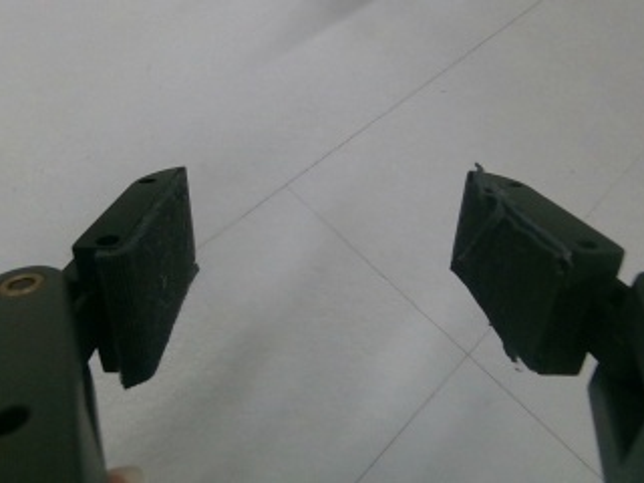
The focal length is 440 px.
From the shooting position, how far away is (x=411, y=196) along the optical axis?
180 millimetres

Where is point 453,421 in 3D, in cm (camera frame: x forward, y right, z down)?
(14.0, 4.1, 5.7)

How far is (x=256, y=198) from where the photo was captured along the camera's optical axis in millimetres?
173

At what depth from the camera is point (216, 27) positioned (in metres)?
0.221

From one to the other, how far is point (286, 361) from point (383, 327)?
35 millimetres

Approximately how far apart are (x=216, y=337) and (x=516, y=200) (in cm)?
10.0

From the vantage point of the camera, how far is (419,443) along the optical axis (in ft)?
0.445

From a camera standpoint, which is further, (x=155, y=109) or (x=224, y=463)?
(x=155, y=109)

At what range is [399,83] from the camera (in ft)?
0.694

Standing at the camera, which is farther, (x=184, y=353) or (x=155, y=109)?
(x=155, y=109)

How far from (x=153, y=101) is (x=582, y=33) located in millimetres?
229

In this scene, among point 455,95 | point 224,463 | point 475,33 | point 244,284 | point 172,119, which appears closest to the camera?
point 224,463

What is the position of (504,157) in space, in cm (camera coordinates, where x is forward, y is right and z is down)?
(19.5, 7.9, -3.6)

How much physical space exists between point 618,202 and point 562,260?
0.458 ft

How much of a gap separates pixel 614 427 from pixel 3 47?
26.9 cm

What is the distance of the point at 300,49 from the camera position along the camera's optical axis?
0.218 metres

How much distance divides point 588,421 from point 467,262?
0.268ft

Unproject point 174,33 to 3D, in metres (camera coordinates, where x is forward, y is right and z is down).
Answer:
(0.216, -0.075, -0.106)

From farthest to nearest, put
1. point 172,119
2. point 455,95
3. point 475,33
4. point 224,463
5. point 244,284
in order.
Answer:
point 475,33, point 455,95, point 172,119, point 244,284, point 224,463

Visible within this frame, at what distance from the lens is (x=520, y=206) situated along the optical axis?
0.092 m

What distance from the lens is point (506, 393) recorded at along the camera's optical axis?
5.74 inches

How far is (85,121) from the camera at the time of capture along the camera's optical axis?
183 mm

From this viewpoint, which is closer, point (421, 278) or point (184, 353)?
point (184, 353)
